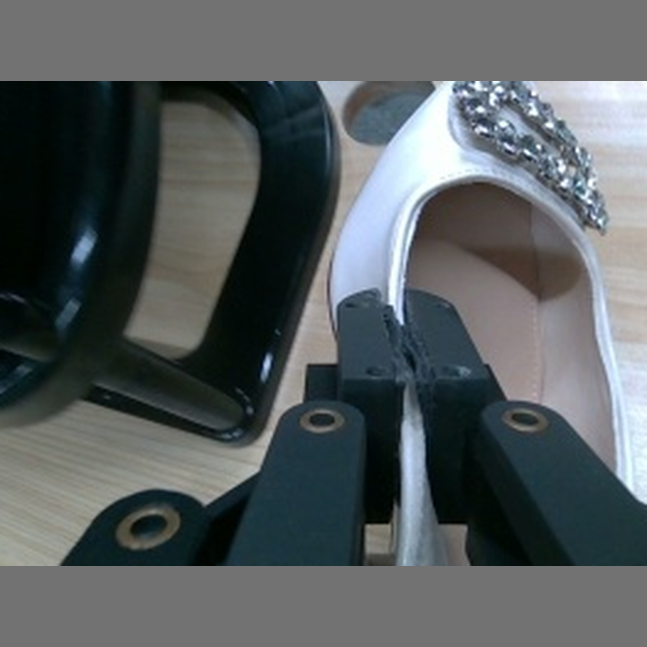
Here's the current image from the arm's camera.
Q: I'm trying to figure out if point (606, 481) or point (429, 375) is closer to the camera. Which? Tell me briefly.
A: I'd say point (606, 481).
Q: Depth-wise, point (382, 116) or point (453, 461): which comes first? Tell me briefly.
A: Point (453, 461) is in front.
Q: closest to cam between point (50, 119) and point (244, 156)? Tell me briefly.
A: Should be point (50, 119).
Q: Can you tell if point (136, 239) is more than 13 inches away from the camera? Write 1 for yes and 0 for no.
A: 0
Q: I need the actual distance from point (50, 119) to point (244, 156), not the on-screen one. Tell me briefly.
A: ~6.4 inches
